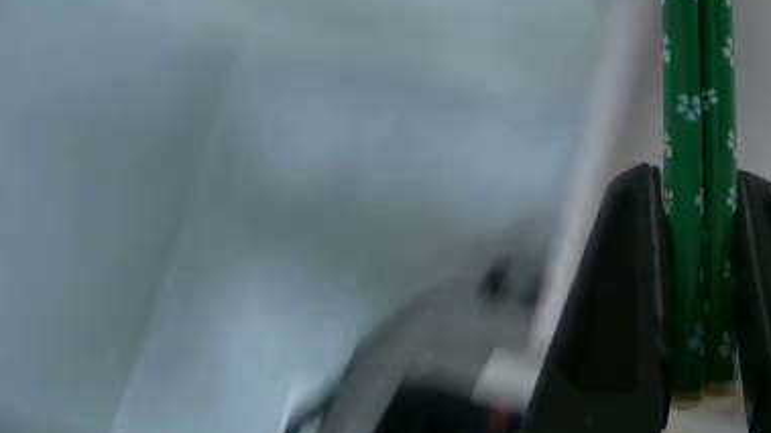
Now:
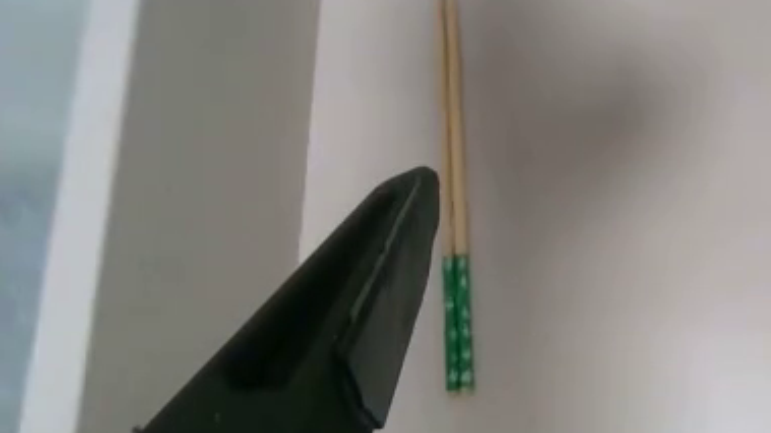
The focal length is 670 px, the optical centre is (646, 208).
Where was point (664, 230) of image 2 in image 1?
out of view
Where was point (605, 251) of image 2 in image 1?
out of view
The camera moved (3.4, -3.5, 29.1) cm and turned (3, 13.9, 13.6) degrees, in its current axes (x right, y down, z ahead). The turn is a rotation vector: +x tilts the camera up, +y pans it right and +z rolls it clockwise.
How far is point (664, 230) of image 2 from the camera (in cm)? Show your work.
Same point in image 1: out of view, so can't triangulate
Depth by eye ≈ 37.4 cm
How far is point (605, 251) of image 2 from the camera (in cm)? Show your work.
Same point in image 1: out of view, so can't triangulate
Depth by eye ≈ 37.2 cm
